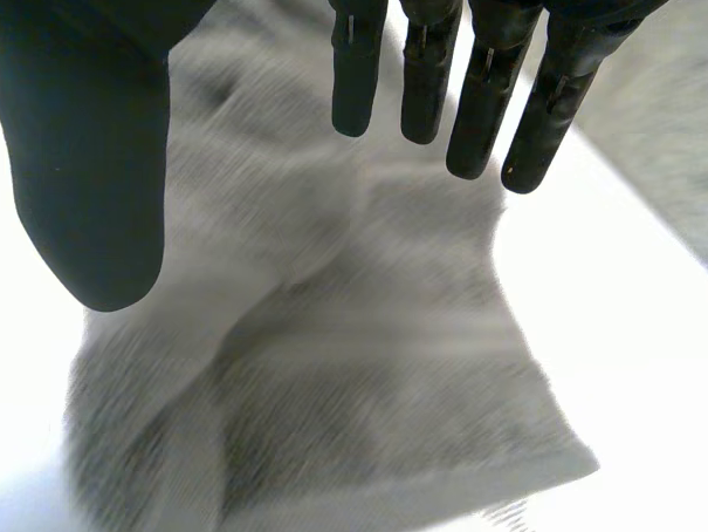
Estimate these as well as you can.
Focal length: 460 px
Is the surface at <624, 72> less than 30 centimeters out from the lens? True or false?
false
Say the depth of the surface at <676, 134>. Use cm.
about 58 centimeters
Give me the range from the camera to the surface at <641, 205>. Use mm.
about 578 millimeters
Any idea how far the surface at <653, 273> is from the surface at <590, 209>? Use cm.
about 9 centimeters
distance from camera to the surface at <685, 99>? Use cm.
about 56 centimeters
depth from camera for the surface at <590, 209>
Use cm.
about 51 centimeters
